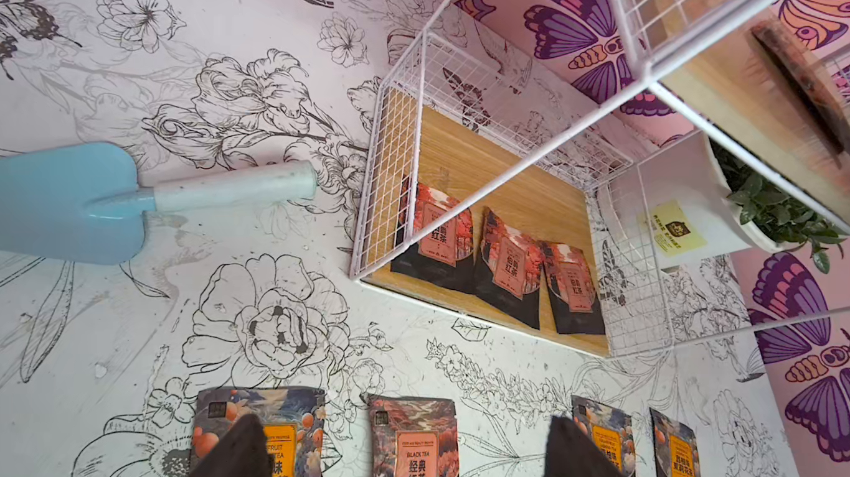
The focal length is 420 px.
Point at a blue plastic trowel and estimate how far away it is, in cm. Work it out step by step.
Position in the image: (61, 203)
Opposite edges: (113, 263), (123, 151)
Size in pixels = √((123 - 113)² + (263 - 151)²) = 112 px
Physical size ≈ 6.7 cm
Depth = focal length · physical size / size in pixels = 420 · 6.7 / 112 = 25.1 cm
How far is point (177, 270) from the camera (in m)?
0.262
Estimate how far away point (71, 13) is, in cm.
28.6
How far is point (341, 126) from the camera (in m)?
0.374
